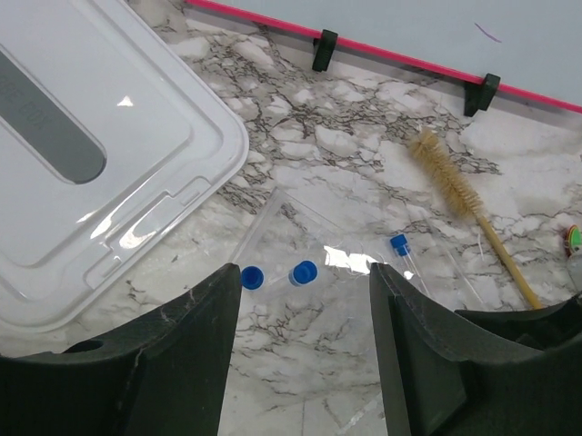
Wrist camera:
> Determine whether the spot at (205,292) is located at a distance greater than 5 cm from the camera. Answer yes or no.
yes
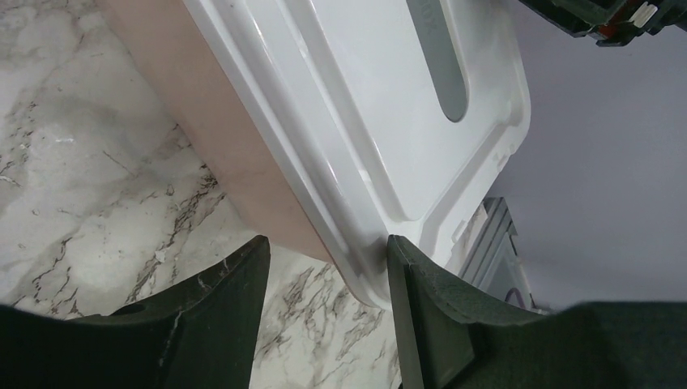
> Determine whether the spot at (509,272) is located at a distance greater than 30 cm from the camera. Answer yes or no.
yes
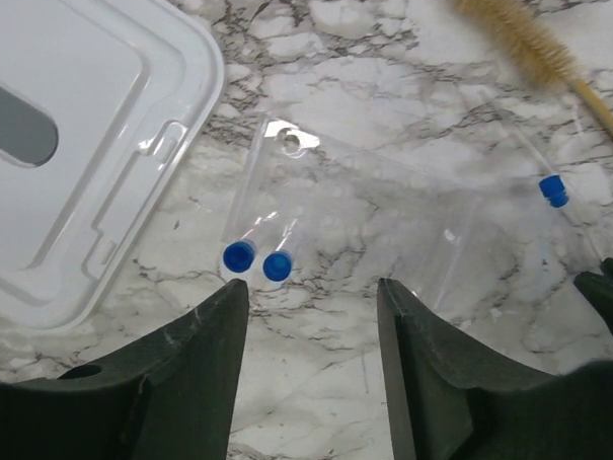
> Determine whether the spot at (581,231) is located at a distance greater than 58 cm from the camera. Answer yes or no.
no
